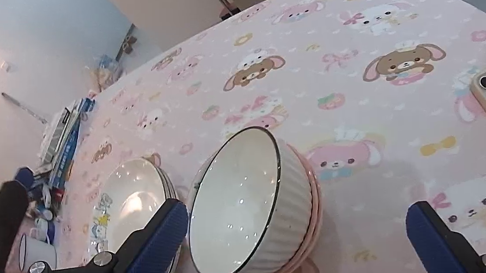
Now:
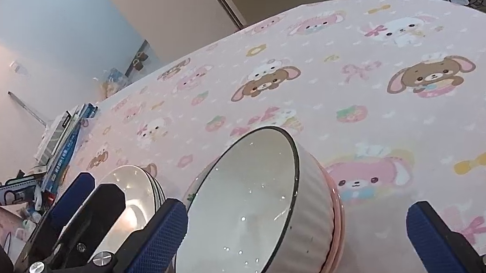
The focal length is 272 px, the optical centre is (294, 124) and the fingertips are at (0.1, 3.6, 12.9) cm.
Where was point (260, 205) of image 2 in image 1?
[254, 190]
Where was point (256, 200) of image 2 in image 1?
[250, 185]
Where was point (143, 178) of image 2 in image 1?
[151, 170]
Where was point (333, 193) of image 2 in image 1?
[311, 178]
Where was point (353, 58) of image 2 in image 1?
[332, 47]
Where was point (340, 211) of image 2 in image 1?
[317, 192]
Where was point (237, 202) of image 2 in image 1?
[234, 188]
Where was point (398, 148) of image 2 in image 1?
[371, 132]
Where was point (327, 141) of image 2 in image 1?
[309, 127]
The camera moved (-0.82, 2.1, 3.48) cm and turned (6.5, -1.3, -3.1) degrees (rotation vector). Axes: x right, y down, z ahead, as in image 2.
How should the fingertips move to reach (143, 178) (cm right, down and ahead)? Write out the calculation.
Same point in image 1: (151, 170)
Lens distortion: too large to triangulate
Depth ≈ 26.5 cm
Right of the camera ≈ -16.7 cm
Down from the camera ≈ 6.0 cm
Offset = (right, down, depth) − fingertips = (-16.7, 6.0, 26.5) − (0.1, 3.6, 12.9) = (-16.8, 2.4, 13.6) cm
If I closed now, would that point be between the fingertips? no
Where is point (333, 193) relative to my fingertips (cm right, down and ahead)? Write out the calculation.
Same point in image 1: (311, 178)
Lens distortion: small
Corrected for the turn = (311, 178) rotated by (-6.5, 1.3, 3.1) degrees = (314, 212)
Shift in x = 314 − 333 = -19 px
Pixels from centre = 314 − 294 = 20 px
Depth = (focal length × move right − pixels from centre × move ahead) / shift = (272 × (-0.82) − 20 × 3.48) / (-19) = (-223.04 − 69.6) / (-19) = -292.64 / (-19) = 15.4 cm
Right of the camera = (x − centre x) × depth / focal length = (333 − 294) × 15.4 / 272 = 2.2 cm
Down from the camera = (y − centre y) × depth / focal length = (193 − 124) × 15.4 / 272 = 3.9 cm
Offset = (right, down, depth) − fingertips = (2.2, 3.9, 15.4) − (0.1, 3.6, 12.9) = (2.1, 0.3, 2.5) cm
If I closed now, would that point be between the fingertips? no
